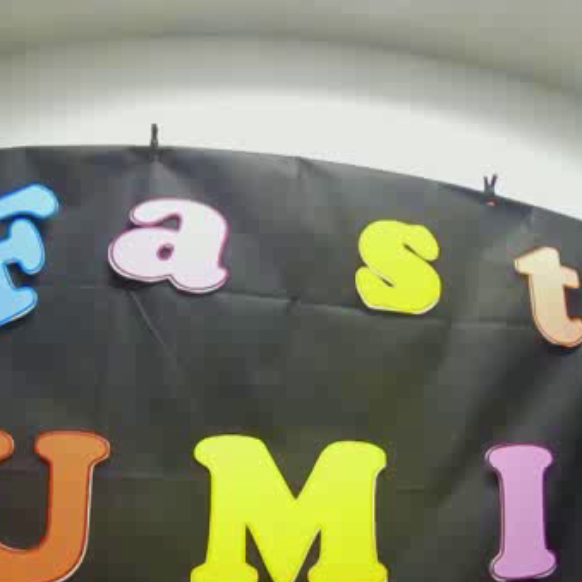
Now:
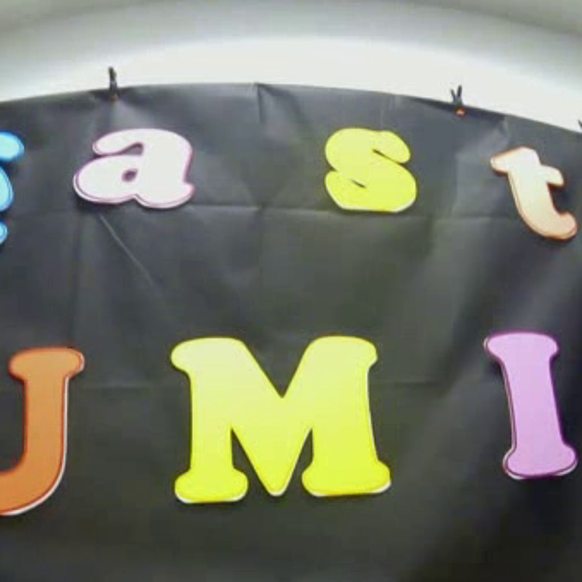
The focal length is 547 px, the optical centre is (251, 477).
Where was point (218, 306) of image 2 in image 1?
[242, 401]
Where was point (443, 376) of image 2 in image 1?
[444, 483]
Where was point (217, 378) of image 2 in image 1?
[236, 476]
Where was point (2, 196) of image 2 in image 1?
[34, 258]
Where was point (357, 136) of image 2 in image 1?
[391, 229]
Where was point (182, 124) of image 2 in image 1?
[220, 198]
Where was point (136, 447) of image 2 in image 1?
[155, 535]
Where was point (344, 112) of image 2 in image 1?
[379, 198]
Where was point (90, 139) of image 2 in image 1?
[127, 204]
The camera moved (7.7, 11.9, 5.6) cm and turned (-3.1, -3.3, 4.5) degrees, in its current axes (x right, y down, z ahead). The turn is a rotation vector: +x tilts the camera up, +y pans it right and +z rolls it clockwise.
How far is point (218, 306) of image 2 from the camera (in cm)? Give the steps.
In image 1: (242, 401)
Lens distortion: too large to triangulate
Estimated depth ≈ 85.1 cm
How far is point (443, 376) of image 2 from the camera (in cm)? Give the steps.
In image 1: (444, 483)
Lens distortion: too large to triangulate
Estimated depth ≈ 83.2 cm
